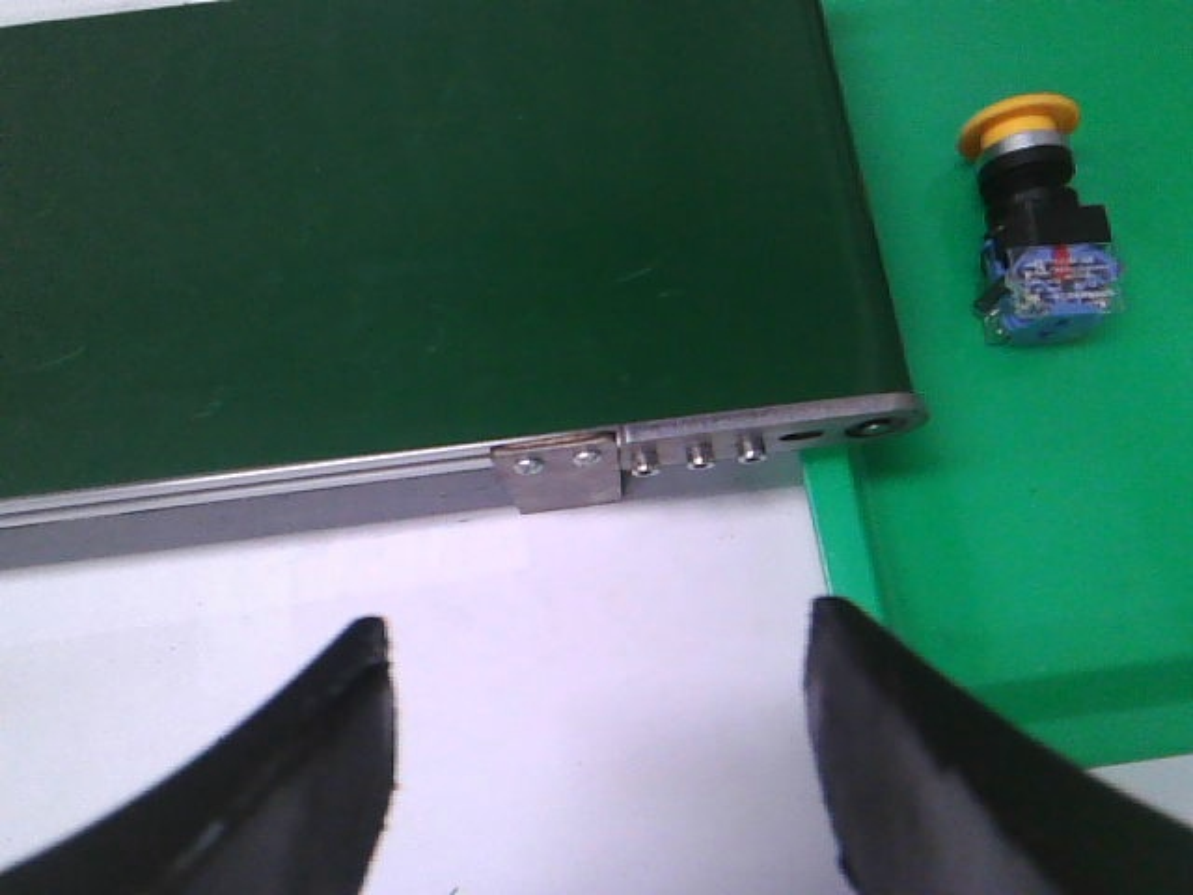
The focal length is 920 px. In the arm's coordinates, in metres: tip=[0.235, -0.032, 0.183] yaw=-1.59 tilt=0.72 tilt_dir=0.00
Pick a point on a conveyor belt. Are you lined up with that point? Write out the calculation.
Conveyor belt: pixel (412, 245)
Going straight down, the gripper lands at: (623, 733)
Gap right in the picture ~ -0.053 m
Gap up in the picture ~ 0.125 m
Picture right, in the arm's axes = (cos(yaw), sin(yaw)) = (cos(-1.59), sin(-1.59)) = (-0.019, -1.000)
Picture up, in the arm's axes = (-sin(yaw), cos(yaw)) = (1.000, -0.019)
Move = gap right * picture right + gap up * picture up = -0.053 * (-0.019, -1.000) + 0.125 * (1.000, -0.019) = (0.126, 0.051) m
Target = tip + move = (0.235, -0.032) + (0.126, 0.051) = (0.361, 0.019) m
Length of the move = sqrt(0.126**2 + 0.051**2) = 0.136 m
Lined up (within 0.02 m)? 0.136 >= 0.02, so no
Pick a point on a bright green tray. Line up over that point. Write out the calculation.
Bright green tray: pixel (970, 618)
Going straight down, the gripper lands at: (623, 733)
Gap right in the picture ~ 0.108 m
Gap up in the picture ~ 0.032 m
Picture right, in the arm's axes = (cos(yaw), sin(yaw)) = (cos(-1.59), sin(-1.59)) = (-0.019, -1.000)
Picture up, in the arm's axes = (-sin(yaw), cos(yaw)) = (1.000, -0.019)
Move = gap right * picture right + gap up * picture up = 0.108 * (-0.019, -1.000) + 0.032 * (1.000, -0.019) = (0.030, -0.109) m
Target = tip + move = (0.235, -0.032) + (0.030, -0.109) = (0.265, -0.141) m
Length of the move = sqrt(0.030**2 + (-0.109)**2) = 0.113 m
Lined up already (within 0.02 m)? 0.113 >= 0.02, so no
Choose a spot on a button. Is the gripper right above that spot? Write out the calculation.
Button: pixel (1042, 222)
Going straight down, the gripper lands at: (623, 733)
Gap right in the picture ~ 0.136 m
Gap up in the picture ~ 0.149 m
Picture right, in the arm's axes = (cos(yaw), sin(yaw)) = (cos(-1.59), sin(-1.59)) = (-0.019, -1.000)
Picture up, in the arm's axes = (-sin(yaw), cos(yaw)) = (1.000, -0.019)
Move = gap right * picture right + gap up * picture up = 0.136 * (-0.019, -1.000) + 0.149 * (1.000, -0.019) = (0.146, -0.139) m
Target = tip + move = (0.235, -0.032) + (0.146, -0.139) = (0.381, -0.171) m
Length of the move = sqrt(0.146**2 + (-0.139)**2) = 0.202 m
Lined up (within 0.02 m)? 0.202 >= 0.02, so no
